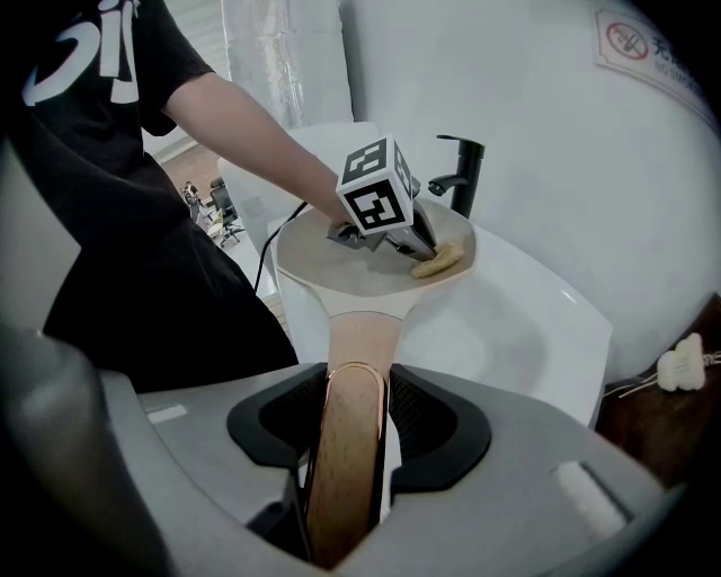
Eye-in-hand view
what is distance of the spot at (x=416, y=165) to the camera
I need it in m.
0.412 m
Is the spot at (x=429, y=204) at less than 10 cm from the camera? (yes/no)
No
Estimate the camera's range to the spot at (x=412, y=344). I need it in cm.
20.8 cm
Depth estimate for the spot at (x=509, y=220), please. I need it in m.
0.269 m
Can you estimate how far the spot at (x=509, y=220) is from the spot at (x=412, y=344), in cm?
32.1 cm
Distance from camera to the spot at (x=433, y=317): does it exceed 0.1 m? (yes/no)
Yes
